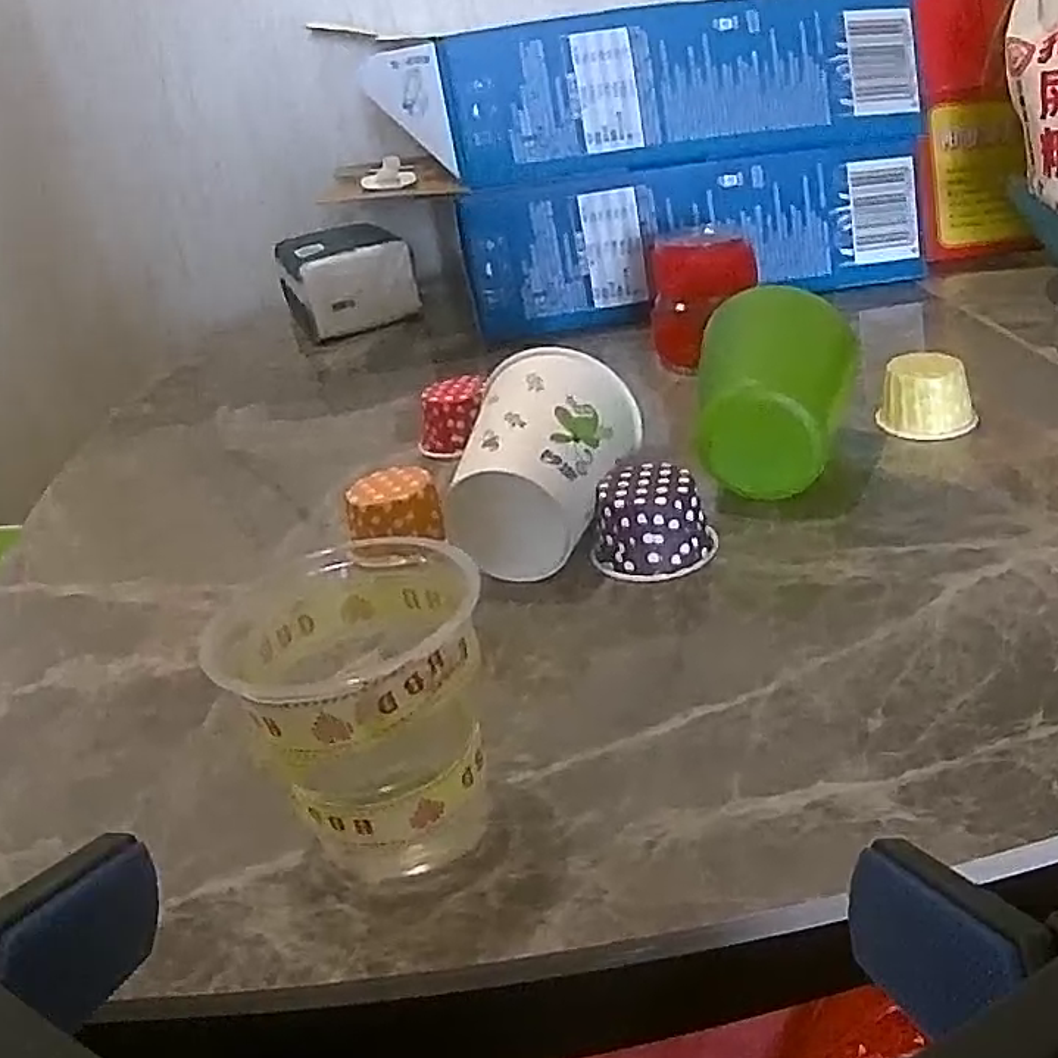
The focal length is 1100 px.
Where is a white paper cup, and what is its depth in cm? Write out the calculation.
Position in the image: (562, 418)
Opposite edges: (476, 425), (594, 500)
Size in the image = √((594 − 476)² + (500 − 425)²) = 140 px
Real size ≈ 5.5 cm
Distance from the camera = focal length × real size / size in the image = 1100 × 5.5 / 140 = 43.2 cm
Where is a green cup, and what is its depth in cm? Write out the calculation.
Position in the image: (783, 352)
Opposite edges: (698, 380), (847, 406)
Size in the image = √((847 − 698)² + (406 − 380)²) = 151 px
Real size ≈ 6.4 cm
Distance from the camera = focal length × real size / size in the image = 1100 × 6.4 / 151 = 46.6 cm
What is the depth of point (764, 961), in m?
0.26
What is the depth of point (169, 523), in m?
0.56
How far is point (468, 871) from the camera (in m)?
0.30
